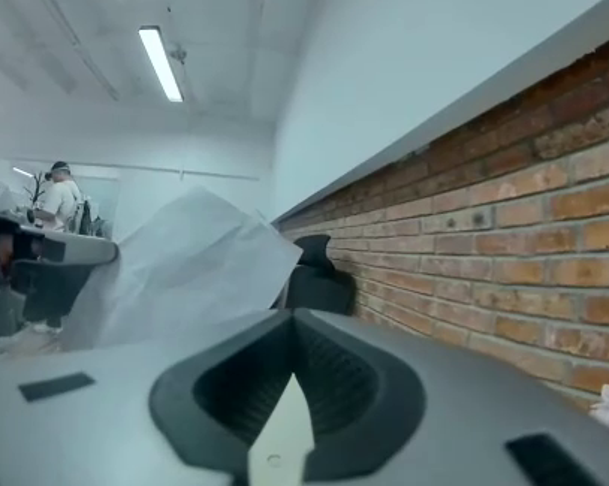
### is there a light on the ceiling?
yes, there's a long, bright light up on the ceiling.

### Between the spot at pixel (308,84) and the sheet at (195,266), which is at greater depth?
the spot at pixel (308,84)

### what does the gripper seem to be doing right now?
it seems to be holding up a thin, pale sheet that looks like paper or plastic.

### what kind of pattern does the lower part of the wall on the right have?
it has rows of orange-brown bricks with lighter mortar lines between them.

